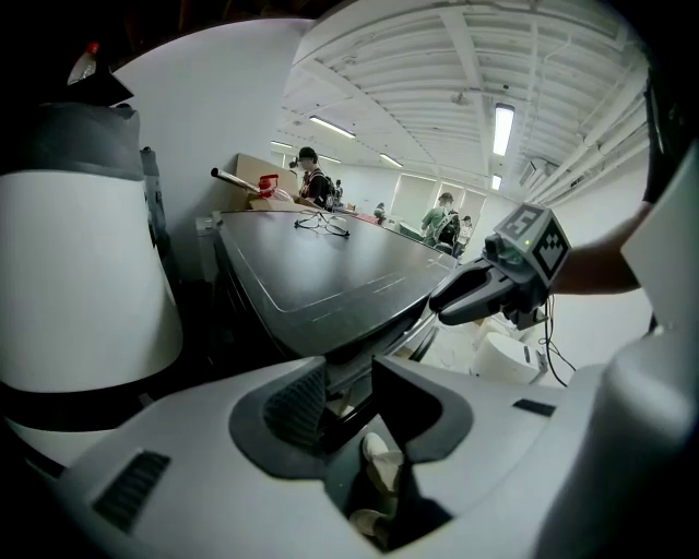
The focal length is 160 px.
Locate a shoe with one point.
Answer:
(381, 459)

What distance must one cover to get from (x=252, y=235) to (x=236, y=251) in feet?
0.28

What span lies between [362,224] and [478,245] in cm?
544.5

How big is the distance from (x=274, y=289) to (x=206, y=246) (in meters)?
0.93

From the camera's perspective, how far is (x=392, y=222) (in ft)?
17.68

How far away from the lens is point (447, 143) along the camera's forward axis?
259.6cm

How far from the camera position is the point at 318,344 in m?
0.12

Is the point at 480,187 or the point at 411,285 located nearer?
the point at 411,285

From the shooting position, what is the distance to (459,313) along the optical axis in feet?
0.58

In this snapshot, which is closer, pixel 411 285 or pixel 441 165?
pixel 411 285

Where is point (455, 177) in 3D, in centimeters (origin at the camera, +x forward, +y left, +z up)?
(417.9, -339.2, 316.0)

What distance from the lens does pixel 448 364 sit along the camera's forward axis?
148.0 centimetres

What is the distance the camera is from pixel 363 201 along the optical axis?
5.49 meters

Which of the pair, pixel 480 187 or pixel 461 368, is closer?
pixel 461 368

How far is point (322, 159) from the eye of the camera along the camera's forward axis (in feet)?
17.32

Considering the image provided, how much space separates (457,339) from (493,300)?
2.25m

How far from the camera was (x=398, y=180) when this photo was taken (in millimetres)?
5008

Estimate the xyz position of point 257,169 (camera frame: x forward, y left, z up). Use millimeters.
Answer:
(1058, 723, 847)
